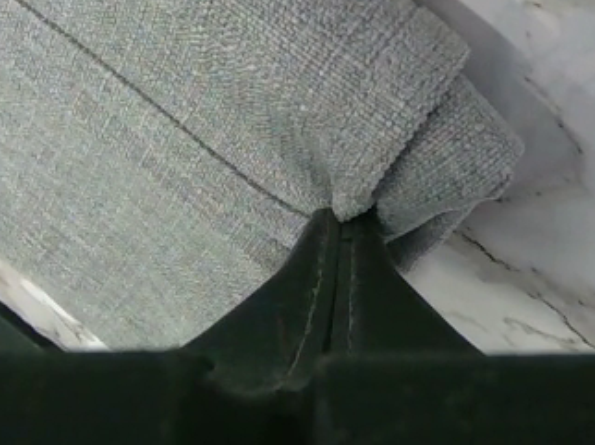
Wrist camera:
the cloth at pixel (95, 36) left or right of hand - Left
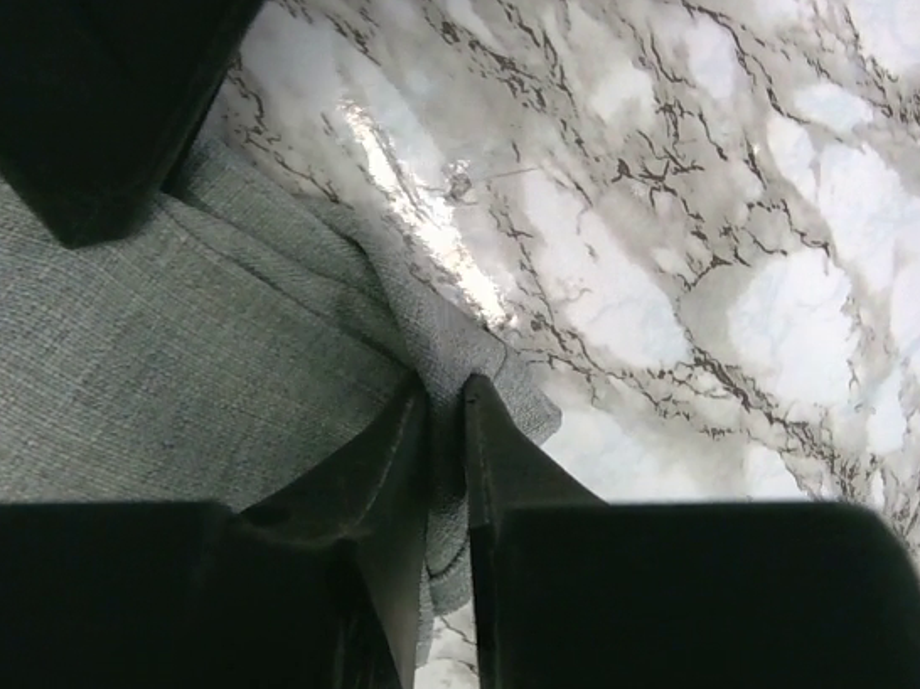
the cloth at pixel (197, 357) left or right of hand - Left
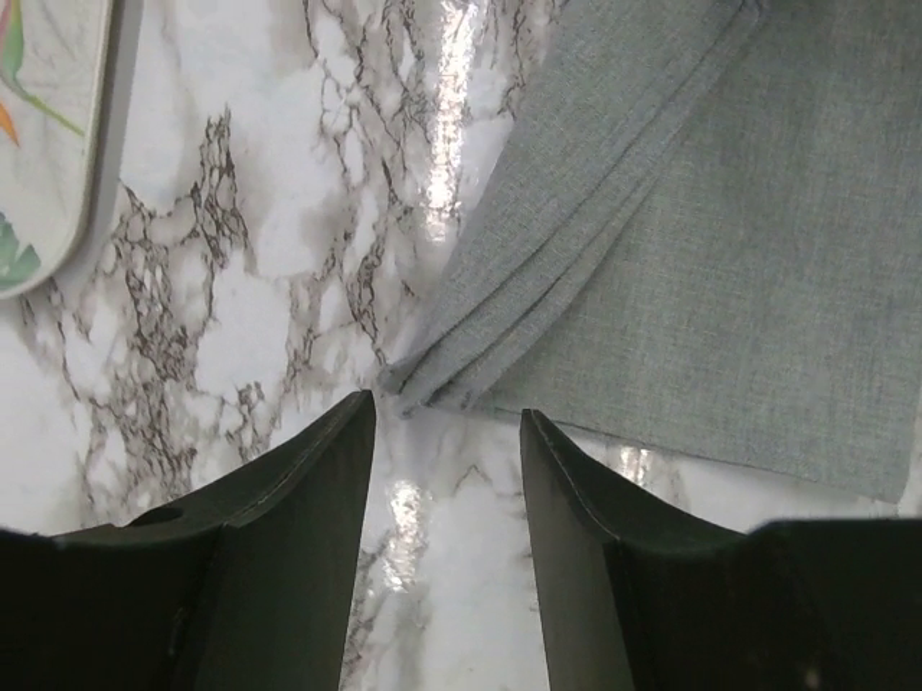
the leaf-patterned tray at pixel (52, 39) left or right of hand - Left
